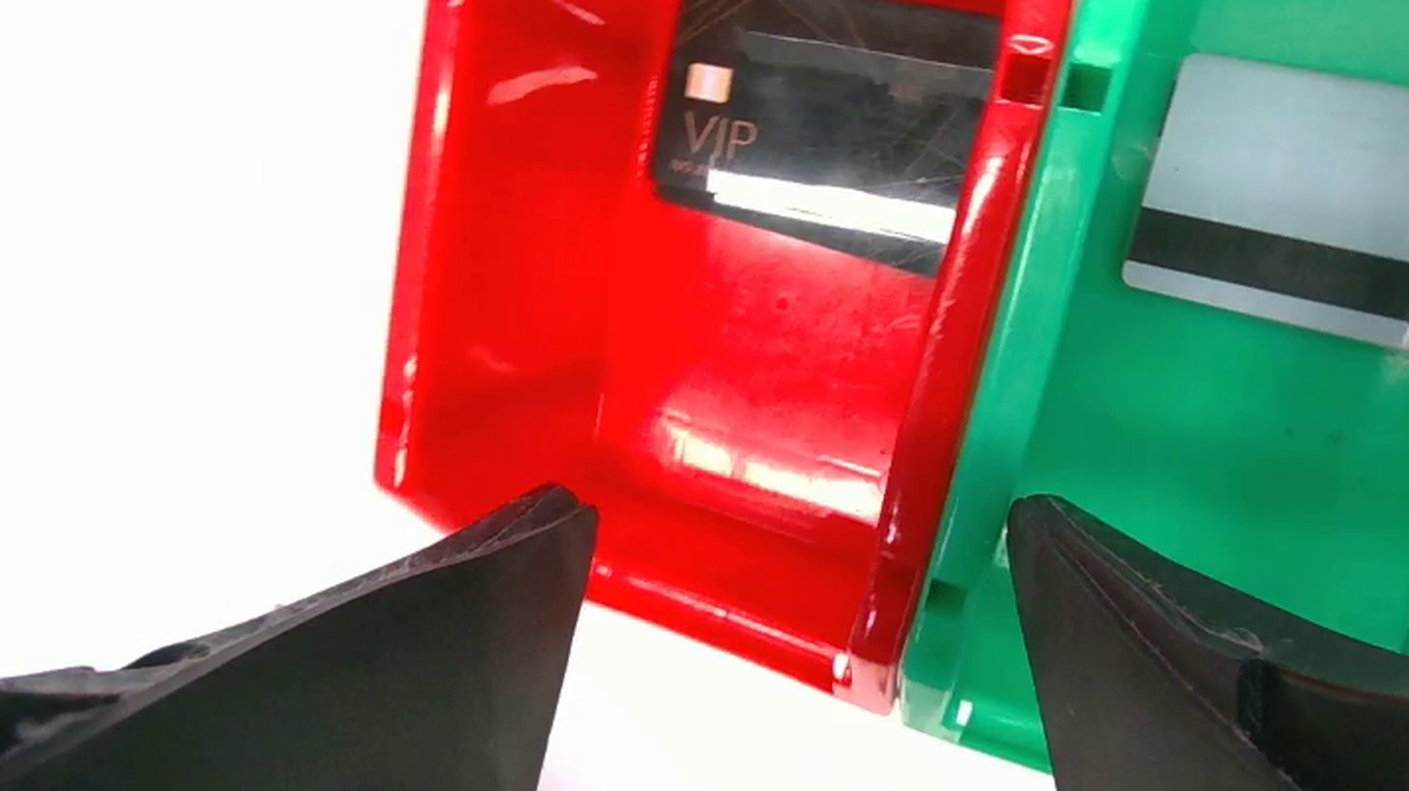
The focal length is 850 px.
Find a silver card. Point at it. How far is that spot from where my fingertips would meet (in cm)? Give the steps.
Where the fingertips would meet: pixel (795, 508), depth ≈ 14.9 cm
Silver card: pixel (1370, 201), depth ≈ 18.6 cm
Forward = object depth − fingertip depth = 18.6 − 14.9 = 3.7 cm
Right of the fingertips ≈ 12.6 cm
Down from the fingertips ≈ -6.3 cm
Total distance = √(forward² + right² + down²) = √(3.7² + 12.6² + (-6.3)²) = 14.6 cm
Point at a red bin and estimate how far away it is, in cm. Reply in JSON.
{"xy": [770, 388], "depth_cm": 22.9}
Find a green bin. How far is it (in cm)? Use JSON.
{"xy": [1201, 447], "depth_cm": 20.6}
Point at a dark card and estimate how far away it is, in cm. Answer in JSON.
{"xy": [829, 113], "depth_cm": 21.2}
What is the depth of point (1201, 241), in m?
0.20
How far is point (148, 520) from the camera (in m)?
0.31
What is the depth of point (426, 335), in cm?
18.9
